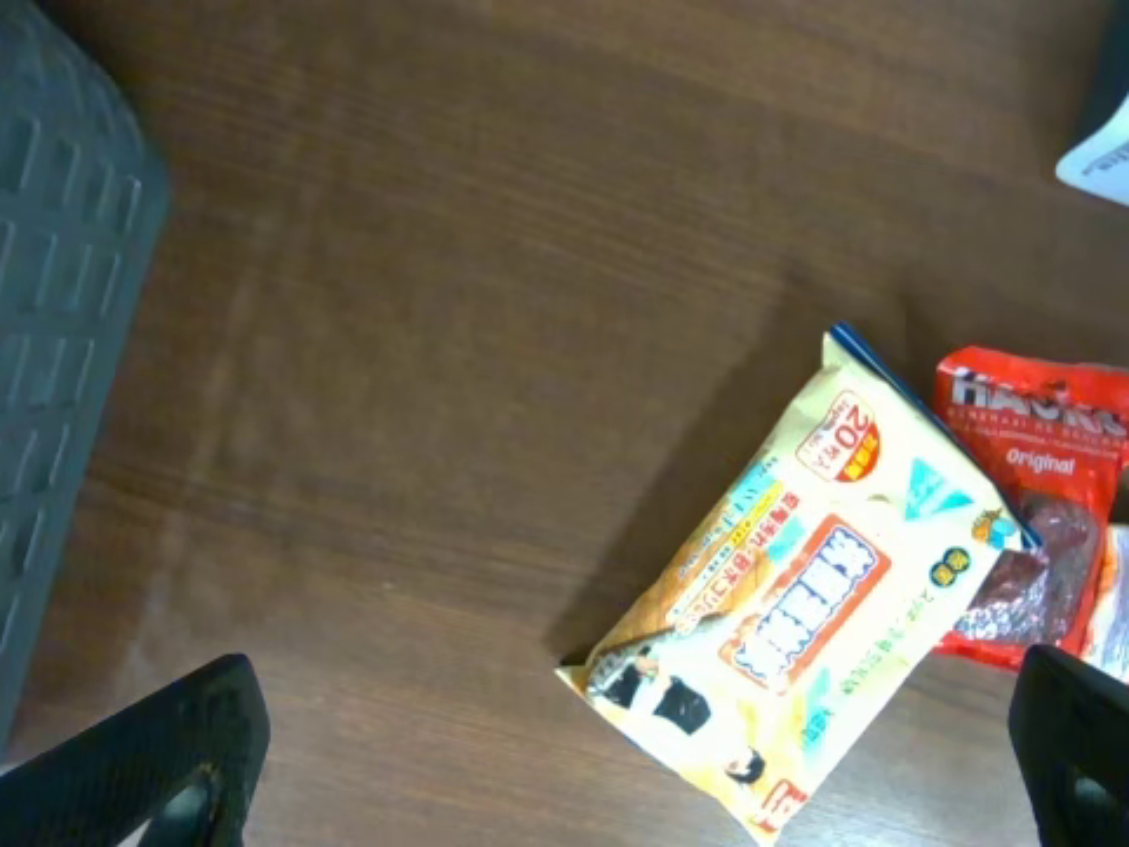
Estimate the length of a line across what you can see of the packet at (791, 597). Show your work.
Physical size ≈ 19.9 cm
Endpoints: (653, 755), (942, 426)
Size in the image = √((942 - 653)² + (755 - 426)²) = 438 px
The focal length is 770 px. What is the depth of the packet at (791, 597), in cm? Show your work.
Depth = focal length × physical size / size in the image = 770 × 19.9 / 438 = 35.0 cm
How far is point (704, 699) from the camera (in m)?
0.346
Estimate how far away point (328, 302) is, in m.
0.361
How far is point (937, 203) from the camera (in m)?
0.386
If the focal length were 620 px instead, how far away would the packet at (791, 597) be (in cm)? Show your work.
Depth = focal length × physical size / size in the image = 620 × 19.9 / 438 = 28.2 cm
